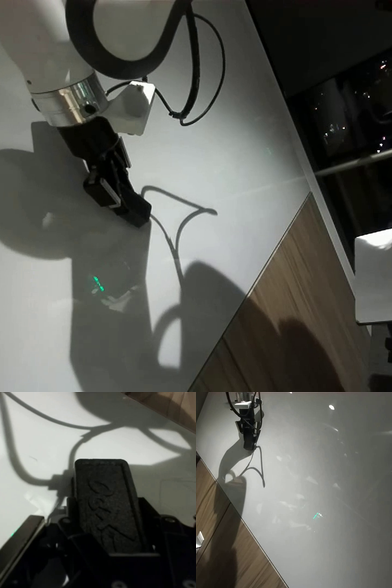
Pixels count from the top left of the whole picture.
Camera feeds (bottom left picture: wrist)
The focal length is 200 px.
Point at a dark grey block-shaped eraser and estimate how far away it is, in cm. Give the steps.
Pixel: (103, 481)
Opposite edges: (78, 514), (137, 500)
Size in pixels = sqrt((137 - 78)^2 + (514 - 500)^2) = 61 px
Actual size: about 4.6 cm
Distance = focal length * actual size / size in pixels = 200 * 4.6 / 61 = 15.1 cm
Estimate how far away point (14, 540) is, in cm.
10.3
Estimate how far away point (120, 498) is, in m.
0.15
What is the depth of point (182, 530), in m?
0.11
